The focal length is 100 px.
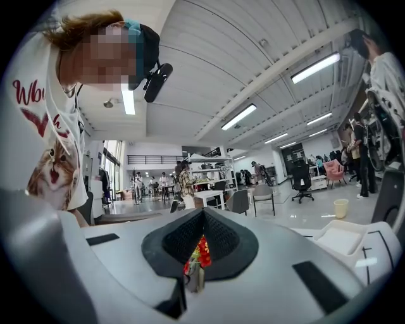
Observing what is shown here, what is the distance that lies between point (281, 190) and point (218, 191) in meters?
3.232

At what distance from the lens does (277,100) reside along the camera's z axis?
218.1cm

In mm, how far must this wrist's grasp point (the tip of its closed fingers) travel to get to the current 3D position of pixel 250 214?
2773

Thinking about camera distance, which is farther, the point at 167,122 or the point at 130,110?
the point at 167,122

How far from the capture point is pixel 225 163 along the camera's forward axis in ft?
13.601

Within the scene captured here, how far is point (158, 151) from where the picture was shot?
5054 millimetres

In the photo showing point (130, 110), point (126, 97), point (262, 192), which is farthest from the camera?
point (262, 192)

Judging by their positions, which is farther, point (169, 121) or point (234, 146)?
point (234, 146)

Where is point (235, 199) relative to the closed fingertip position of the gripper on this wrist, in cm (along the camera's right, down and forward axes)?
(49.8, 55.2, 133.3)

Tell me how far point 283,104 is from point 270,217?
333.2cm

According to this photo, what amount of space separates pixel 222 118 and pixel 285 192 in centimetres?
370.7

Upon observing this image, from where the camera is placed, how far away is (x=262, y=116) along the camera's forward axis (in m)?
2.999

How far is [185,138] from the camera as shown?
3.918 metres

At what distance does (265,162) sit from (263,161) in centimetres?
12.3

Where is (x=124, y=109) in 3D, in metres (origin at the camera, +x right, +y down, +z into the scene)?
(-2.016, -1.317, 1.811)

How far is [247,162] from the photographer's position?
16.033ft

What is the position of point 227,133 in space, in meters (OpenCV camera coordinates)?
(1.014, -1.214, 4.059)

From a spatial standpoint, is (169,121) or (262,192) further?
(169,121)

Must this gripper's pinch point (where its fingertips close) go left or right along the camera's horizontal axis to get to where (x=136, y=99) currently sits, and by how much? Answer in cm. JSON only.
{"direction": "left", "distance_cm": 151.6}

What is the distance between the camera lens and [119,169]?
17.283 ft

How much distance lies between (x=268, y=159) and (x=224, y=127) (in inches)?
131.75

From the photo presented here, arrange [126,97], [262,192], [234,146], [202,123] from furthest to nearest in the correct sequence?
1. [234,146]
2. [202,123]
3. [262,192]
4. [126,97]

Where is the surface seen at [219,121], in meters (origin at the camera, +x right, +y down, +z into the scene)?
(0.451, -1.225, 2.767)

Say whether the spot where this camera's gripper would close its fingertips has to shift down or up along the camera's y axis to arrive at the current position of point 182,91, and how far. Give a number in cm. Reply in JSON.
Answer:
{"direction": "up", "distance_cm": 158.5}

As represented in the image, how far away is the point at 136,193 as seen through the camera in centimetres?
403.8

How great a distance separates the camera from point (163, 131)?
10.561 ft

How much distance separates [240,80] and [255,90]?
397 millimetres
